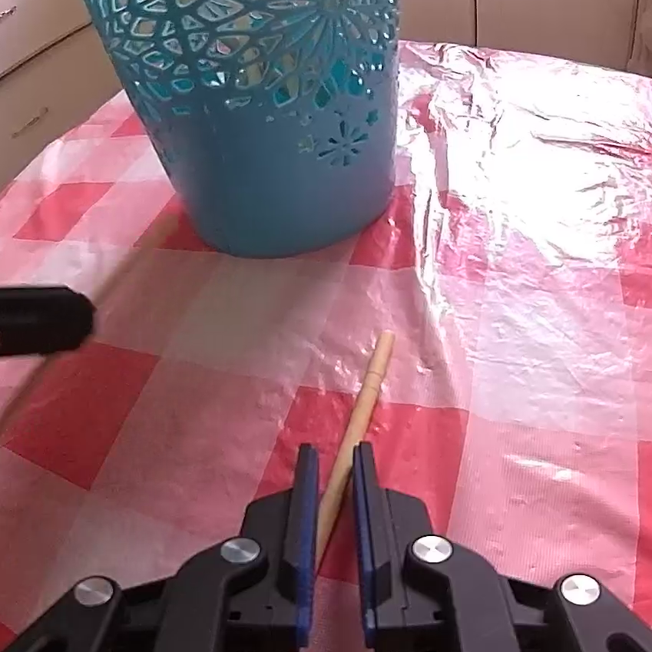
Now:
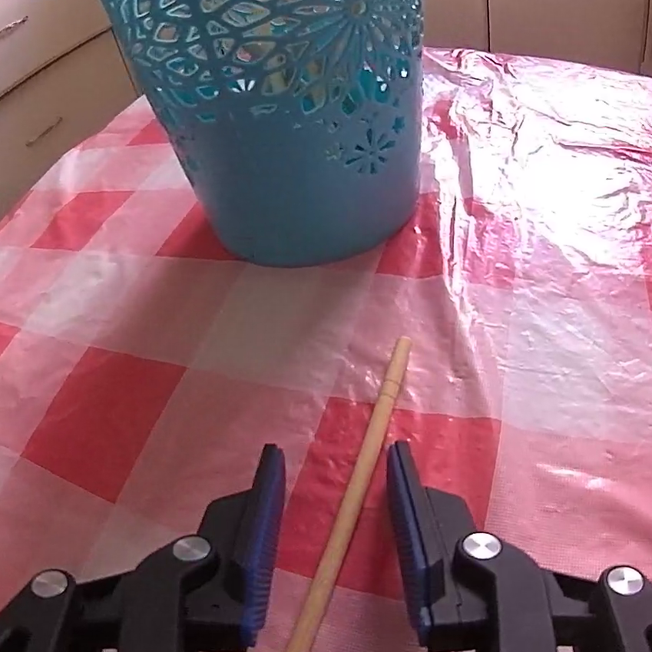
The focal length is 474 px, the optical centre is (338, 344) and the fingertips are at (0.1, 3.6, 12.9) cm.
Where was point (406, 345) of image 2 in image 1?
[389, 339]
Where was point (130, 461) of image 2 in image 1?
[105, 449]
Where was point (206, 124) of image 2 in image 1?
[181, 116]
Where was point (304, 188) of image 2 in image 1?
[278, 180]
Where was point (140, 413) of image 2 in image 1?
[116, 401]
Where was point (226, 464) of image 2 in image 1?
[197, 451]
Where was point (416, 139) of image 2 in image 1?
[391, 132]
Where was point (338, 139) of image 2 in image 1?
[311, 131]
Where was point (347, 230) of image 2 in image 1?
[320, 221]
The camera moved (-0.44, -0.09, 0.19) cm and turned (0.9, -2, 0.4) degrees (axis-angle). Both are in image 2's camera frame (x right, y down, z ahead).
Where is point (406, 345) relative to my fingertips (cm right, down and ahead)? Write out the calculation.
Match in image 1: (389, 339)
Lens distortion: small
Corrected for the turn = (389, 339) rotated by (-0.9, 2, -0.4) degrees = (406, 346)
Parallax in y = 346 - 345 = 1 px, too small to triangulate
Estimated depth ~ 15.7 cm
Right of the camera = (x - centre x) * depth / focal length = (406 - 338) * 15.7 / 474 = 2.3 cm
Down from the camera = (y - centre y) * depth / focal length = (345 - 344) * 15.7 / 474 = 0.0 cm
Offset = (right, down, depth) - fingertips = (2.3, 0.0, 15.7) - (0.1, 3.6, 12.9) = (2.2, -3.6, 2.8) cm
If I closed now, would that point be between the fingertips? no
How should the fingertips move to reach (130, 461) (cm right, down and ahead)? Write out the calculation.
Match in image 1: (105, 449)
Lens distortion: too large to triangulate
Estimated depth ~ 14.3 cm
Right of the camera ~ -6.9 cm
Down from the camera ~ 3.9 cm
Offset = (right, down, depth) - fingertips = (-6.9, 3.9, 14.3) - (0.1, 3.6, 12.9) = (-7.0, 0.3, 1.4) cm
If I closed now, would that point be between the fingertips? no
